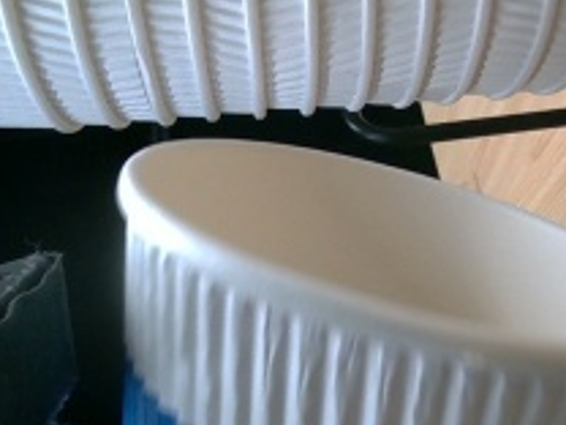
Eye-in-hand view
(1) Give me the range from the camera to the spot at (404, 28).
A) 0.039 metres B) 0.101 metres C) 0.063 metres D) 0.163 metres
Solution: D) 0.163 metres
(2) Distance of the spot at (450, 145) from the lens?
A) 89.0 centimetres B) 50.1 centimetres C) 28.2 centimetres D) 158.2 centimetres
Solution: B) 50.1 centimetres
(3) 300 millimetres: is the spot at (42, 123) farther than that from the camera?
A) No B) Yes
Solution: A) No
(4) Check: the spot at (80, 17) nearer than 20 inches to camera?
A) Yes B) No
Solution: A) Yes
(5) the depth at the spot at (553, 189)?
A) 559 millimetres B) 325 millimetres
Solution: B) 325 millimetres
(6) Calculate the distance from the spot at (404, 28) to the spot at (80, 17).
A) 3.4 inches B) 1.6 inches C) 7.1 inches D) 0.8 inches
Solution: A) 3.4 inches
